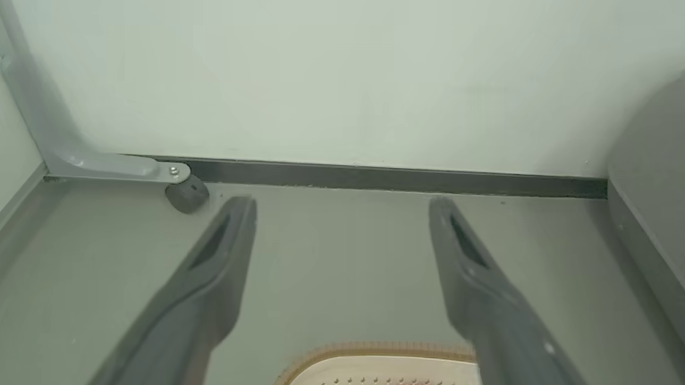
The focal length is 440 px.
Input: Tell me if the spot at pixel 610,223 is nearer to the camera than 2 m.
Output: Yes.
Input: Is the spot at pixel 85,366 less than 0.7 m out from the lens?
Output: Yes.
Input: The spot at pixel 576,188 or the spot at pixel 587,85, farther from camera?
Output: The spot at pixel 576,188.
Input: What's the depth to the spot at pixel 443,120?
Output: Approximately 0.683 m.
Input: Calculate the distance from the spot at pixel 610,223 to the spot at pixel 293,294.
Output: Approximately 0.566 m.
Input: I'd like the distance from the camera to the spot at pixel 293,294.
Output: Approximately 0.607 m.
